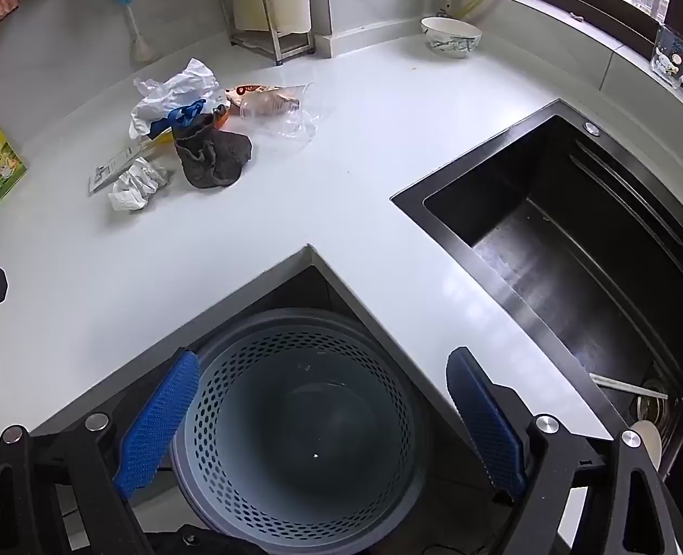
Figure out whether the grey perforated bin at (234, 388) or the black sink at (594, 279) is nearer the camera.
The grey perforated bin
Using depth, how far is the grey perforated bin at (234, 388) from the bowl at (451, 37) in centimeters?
65.7 cm
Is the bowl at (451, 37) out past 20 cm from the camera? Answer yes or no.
Yes
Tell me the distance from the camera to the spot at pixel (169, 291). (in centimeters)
29.0 cm
